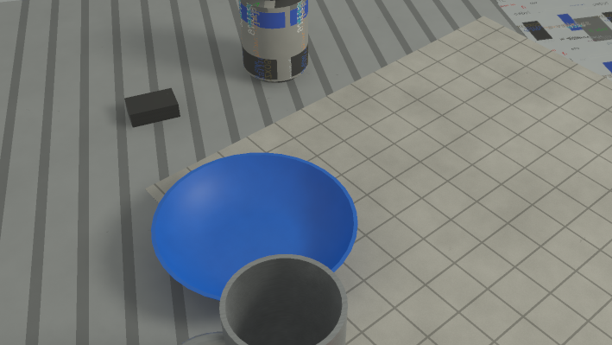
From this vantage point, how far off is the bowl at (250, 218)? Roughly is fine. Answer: 56cm.
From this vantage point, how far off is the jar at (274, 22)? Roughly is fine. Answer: 65cm.
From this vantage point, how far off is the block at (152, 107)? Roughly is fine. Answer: 65cm.
